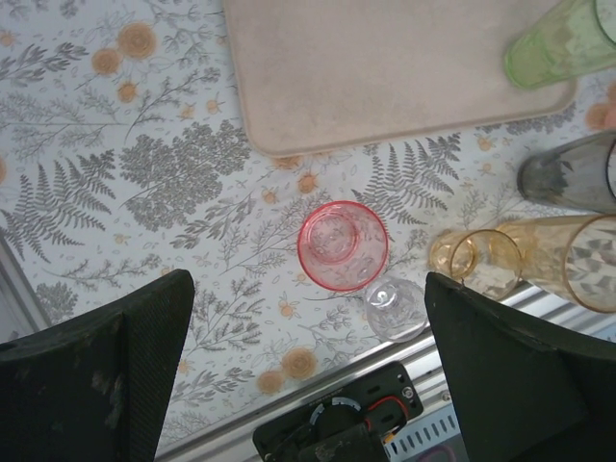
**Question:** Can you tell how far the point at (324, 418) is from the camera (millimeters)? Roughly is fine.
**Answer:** 430

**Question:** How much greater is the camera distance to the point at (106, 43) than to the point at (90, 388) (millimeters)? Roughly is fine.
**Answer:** 327

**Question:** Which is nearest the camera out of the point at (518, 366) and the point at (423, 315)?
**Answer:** point at (518, 366)

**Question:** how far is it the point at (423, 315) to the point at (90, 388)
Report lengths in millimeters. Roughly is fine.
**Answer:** 419

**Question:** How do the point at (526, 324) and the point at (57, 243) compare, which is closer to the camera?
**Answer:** point at (526, 324)

